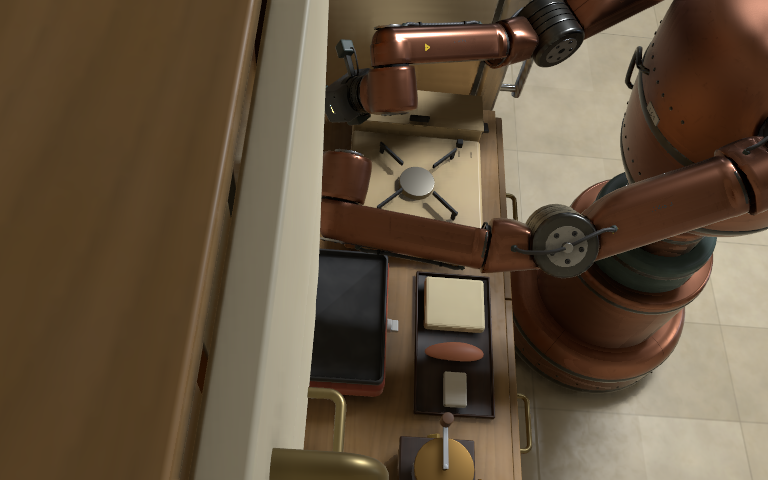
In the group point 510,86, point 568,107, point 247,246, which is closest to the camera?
point 247,246

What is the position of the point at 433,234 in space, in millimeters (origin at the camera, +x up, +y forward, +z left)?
(8, 1085, -75)

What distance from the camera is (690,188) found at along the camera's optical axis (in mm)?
1052

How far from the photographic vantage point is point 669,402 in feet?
6.857

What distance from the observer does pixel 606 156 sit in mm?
2513

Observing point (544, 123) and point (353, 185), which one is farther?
point (544, 123)

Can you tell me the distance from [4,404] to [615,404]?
6.913 ft

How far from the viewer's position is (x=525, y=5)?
4.543ft

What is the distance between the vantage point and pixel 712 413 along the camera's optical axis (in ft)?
6.845

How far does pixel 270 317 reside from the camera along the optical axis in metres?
0.176

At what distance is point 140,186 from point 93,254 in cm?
2.1

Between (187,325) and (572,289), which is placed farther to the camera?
(572,289)

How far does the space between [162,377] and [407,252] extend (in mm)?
942

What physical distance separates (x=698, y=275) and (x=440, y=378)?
33.64 inches

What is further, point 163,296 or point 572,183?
point 572,183

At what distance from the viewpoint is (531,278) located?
2019mm

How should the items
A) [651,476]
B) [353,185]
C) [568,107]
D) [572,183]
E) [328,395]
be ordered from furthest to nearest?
[568,107] → [572,183] → [651,476] → [353,185] → [328,395]

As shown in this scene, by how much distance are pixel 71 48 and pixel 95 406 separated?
104 mm

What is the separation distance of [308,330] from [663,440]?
1826mm

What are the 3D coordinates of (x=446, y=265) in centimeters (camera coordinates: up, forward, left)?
(-4.0, 112.4, -9.8)

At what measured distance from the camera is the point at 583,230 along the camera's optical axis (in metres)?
1.059

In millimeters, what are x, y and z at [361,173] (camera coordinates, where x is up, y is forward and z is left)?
(101, 1087, 34)

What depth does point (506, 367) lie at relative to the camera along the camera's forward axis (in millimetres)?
1285
